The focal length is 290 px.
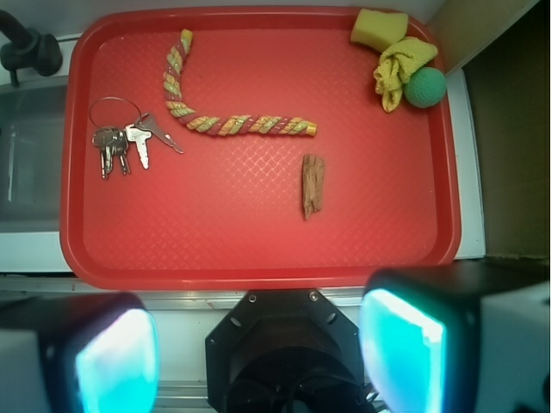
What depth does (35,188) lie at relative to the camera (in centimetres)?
30.3

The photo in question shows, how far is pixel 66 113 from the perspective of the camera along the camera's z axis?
28.6cm

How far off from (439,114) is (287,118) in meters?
0.164

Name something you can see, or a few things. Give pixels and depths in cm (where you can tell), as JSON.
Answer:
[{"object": "small wood chip", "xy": [312, 185], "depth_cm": 28.6}, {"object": "multicoloured braided rope", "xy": [232, 125]}]

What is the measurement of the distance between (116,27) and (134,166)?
0.528 feet

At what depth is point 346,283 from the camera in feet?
0.915

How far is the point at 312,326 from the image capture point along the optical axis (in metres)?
0.257

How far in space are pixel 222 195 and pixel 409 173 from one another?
19.9 centimetres

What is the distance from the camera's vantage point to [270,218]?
0.292 m

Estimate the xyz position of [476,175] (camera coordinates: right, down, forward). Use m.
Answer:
(0.239, -0.040, 0.302)

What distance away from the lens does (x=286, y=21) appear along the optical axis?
0.305 metres

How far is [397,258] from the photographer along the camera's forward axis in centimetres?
29.1

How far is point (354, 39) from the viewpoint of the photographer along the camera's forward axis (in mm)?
300

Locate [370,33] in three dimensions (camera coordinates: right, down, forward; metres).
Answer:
(0.115, -0.188, 0.289)

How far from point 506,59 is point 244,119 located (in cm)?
26.7
